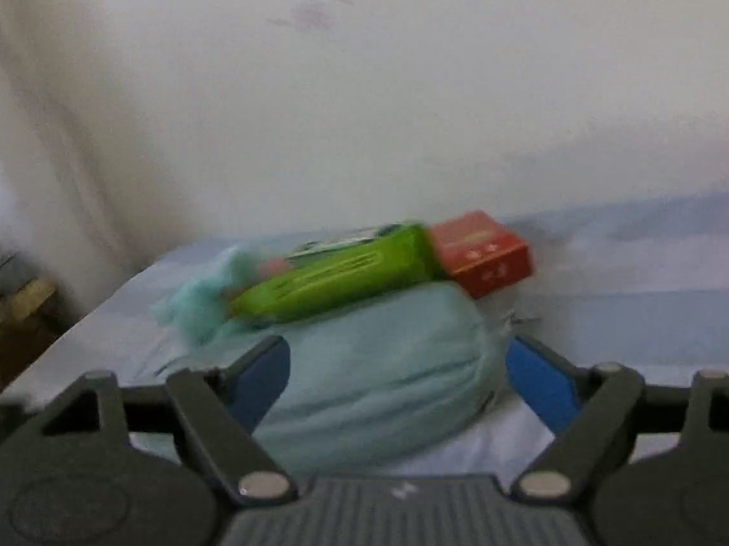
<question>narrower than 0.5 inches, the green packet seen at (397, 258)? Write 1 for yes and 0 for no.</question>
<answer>0</answer>
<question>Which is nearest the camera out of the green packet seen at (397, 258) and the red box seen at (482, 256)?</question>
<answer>the green packet</answer>
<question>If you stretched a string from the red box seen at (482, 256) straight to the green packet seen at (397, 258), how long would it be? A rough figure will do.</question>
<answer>approximately 0.07 meters</answer>
